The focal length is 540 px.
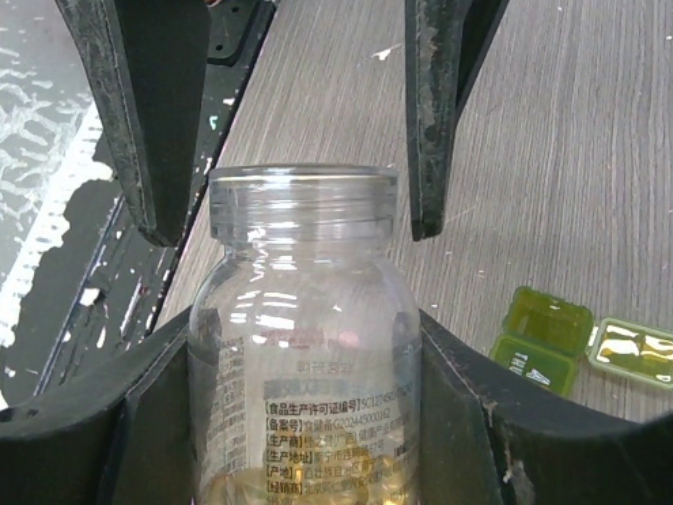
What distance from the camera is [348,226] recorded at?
3.92 inches

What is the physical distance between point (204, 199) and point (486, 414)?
0.33 m

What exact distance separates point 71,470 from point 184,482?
57 millimetres

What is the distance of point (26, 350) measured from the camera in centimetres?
35.3

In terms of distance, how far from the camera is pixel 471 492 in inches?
3.17

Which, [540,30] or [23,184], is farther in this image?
[23,184]

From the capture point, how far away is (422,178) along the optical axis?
10.1 cm

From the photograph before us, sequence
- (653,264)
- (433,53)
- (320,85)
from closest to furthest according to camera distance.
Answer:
(433,53) → (653,264) → (320,85)

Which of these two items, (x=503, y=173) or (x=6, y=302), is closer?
(x=503, y=173)

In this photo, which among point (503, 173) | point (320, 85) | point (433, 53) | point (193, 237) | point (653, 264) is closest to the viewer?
point (433, 53)

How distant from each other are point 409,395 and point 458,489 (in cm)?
2.4

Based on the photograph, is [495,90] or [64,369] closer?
[64,369]

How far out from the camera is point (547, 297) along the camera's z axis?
0.935ft

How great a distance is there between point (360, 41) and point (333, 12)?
0.04m

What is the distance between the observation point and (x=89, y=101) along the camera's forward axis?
433mm

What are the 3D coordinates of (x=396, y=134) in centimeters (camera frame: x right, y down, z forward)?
(4.1, -8.1, 36.8)

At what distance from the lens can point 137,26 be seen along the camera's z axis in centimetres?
10.6

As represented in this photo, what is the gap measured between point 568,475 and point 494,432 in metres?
0.02

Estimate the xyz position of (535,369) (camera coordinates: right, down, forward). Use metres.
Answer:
(0.099, 0.058, 0.270)

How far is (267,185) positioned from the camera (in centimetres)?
9.9

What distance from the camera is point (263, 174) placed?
100 mm

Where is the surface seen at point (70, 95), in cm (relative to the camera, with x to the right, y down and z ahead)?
(-22.5, -13.2, 43.9)

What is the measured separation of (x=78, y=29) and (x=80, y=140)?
0.36 m
